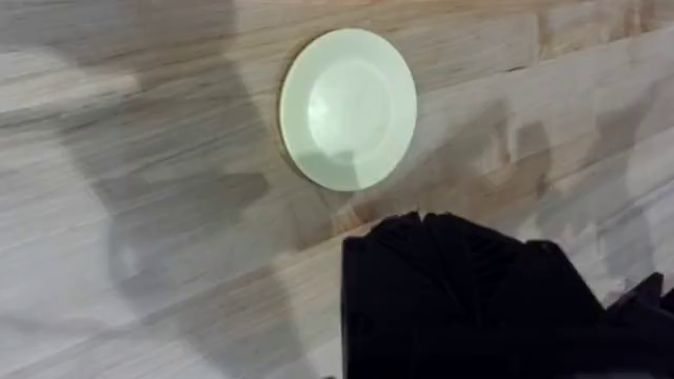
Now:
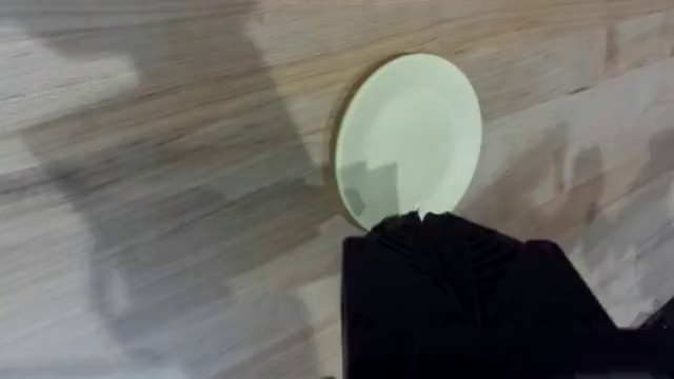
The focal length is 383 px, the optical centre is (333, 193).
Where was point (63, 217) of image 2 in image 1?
[50, 150]
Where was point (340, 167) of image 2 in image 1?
[284, 123]
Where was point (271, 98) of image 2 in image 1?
[222, 62]
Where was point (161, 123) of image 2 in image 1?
[129, 78]
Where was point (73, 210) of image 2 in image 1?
[58, 144]
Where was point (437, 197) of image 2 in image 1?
[379, 156]
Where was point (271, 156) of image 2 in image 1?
[223, 111]
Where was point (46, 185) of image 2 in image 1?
[36, 123]
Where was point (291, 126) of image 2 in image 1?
[240, 87]
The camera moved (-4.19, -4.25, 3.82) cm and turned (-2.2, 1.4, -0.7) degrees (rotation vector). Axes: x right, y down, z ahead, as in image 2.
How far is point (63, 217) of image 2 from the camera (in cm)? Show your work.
Match in image 1: (50, 150)
Lens distortion: small
Without the rotation = (50, 150) rotated by (2.2, -1.4, 0.7) degrees = (34, 130)
Parallax in y = 130 - 217 = -87 px
Pixels from centre = 130 - 193 = -63 px
Depth = (focal length · move down - pixels from centre · move ahead) / parallax = (383 · (-4.25) - (-63) · 3.82) / (-87) = (-1627.75 - (-240.66)) / (-87) = -1387.09 / (-87) = 15.9 cm
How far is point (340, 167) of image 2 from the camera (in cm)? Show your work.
Match in image 1: (284, 123)
Lens distortion: small
Without the rotation = (284, 123) rotated by (2.2, -1.4, 0.7) degrees = (275, 107)
Parallax in x = 275 - 340 = -65 px
Pixels from centre = 275 - 333 = -58 px
Depth = (focal length · move right - pixels from centre · move ahead) / parallax = (383 · (-4.19) - (-58) · 3.82) / (-65) = (-1604.77 - (-221.56)) / (-65) = -1383.21 / (-65) = 21.3 cm
